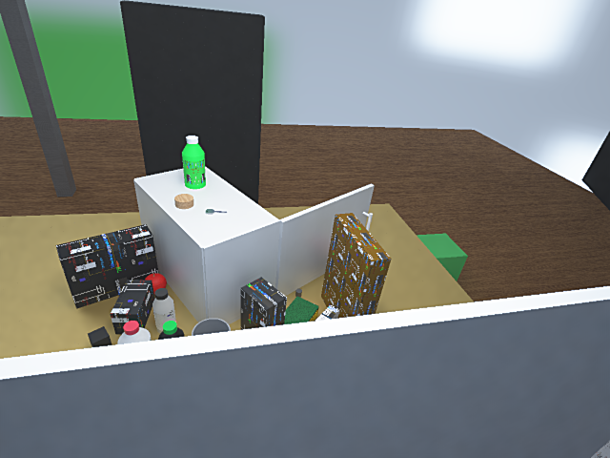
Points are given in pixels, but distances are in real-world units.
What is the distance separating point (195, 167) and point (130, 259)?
1.037 feet

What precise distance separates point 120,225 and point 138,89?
1.19 meters

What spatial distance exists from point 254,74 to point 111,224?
1376 mm

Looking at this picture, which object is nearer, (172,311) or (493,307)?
(493,307)

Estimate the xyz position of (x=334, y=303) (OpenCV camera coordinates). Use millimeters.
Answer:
(83, 215, 1022)

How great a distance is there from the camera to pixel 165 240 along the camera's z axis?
98.0 cm

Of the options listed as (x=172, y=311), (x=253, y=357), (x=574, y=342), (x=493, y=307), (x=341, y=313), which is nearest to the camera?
(x=253, y=357)

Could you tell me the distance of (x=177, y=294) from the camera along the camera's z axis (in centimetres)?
104.7

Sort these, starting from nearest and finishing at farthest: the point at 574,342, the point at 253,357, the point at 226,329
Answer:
1. the point at 253,357
2. the point at 574,342
3. the point at 226,329

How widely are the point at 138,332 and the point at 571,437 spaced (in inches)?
36.21

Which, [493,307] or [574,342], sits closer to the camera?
[493,307]

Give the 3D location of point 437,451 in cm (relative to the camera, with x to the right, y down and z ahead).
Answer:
(21.5, 36.3, 58.0)

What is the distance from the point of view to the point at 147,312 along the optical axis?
0.96 metres

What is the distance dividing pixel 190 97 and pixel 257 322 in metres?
1.80

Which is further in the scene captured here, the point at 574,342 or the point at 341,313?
the point at 341,313

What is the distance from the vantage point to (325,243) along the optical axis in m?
1.12

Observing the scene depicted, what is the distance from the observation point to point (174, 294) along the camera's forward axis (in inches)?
41.73

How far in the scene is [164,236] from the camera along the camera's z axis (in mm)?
973

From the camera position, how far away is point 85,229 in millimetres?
1280

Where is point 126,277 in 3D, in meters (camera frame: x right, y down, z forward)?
(-0.511, 0.138, 1.018)

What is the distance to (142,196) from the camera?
1.01 metres

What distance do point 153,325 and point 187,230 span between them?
30.5 cm

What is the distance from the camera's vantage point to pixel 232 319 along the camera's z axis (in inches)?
38.72
